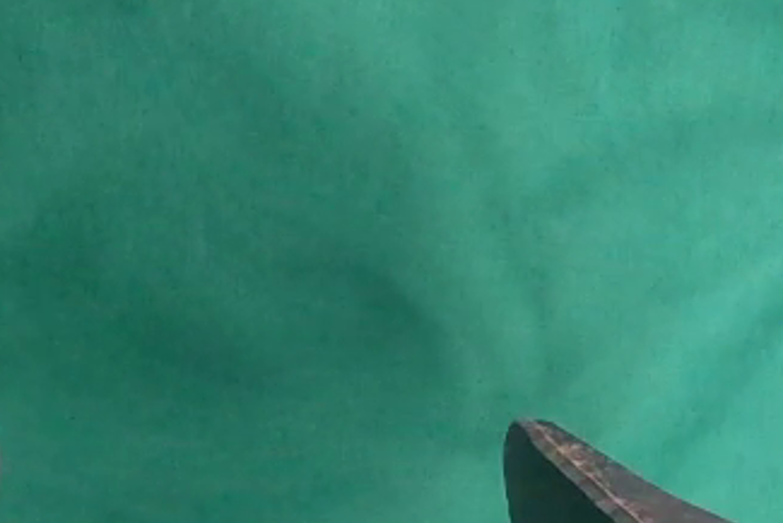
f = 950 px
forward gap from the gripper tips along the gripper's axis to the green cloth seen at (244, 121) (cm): 5
